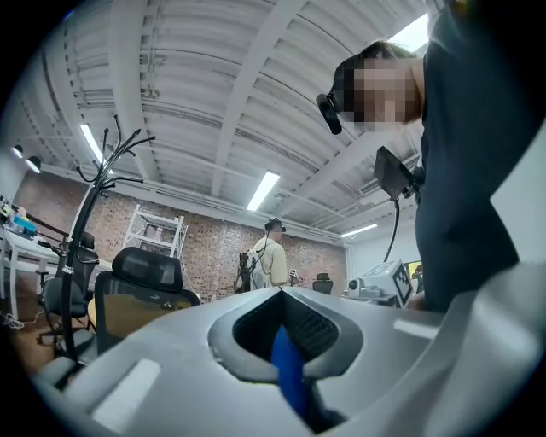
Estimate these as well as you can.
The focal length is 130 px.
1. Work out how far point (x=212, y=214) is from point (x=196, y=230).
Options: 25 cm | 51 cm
51 cm
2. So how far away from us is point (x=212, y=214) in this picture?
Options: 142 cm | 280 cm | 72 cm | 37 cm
280 cm
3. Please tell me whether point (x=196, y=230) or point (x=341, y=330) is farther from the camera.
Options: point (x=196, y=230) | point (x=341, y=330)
point (x=196, y=230)
